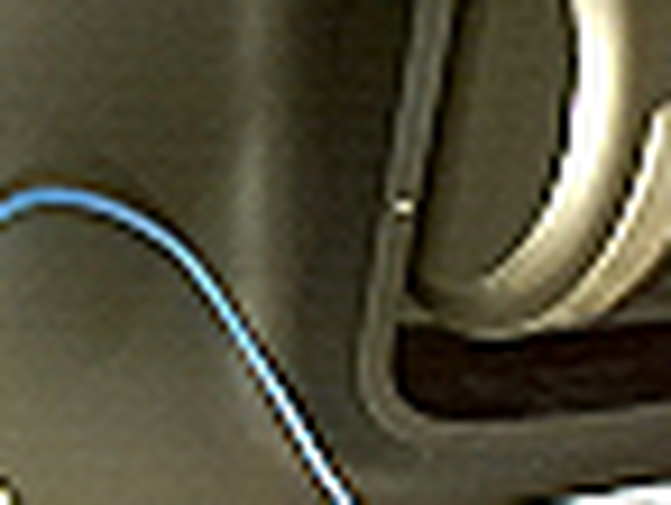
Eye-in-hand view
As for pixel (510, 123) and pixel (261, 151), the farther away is pixel (261, 151).
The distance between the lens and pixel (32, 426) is 9.1 in.
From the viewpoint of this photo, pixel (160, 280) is 9.5 in away.
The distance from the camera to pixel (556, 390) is 12.1 in.
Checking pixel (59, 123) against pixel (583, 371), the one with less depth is pixel (59, 123).
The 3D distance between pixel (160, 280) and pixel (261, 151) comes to 1.9 in.
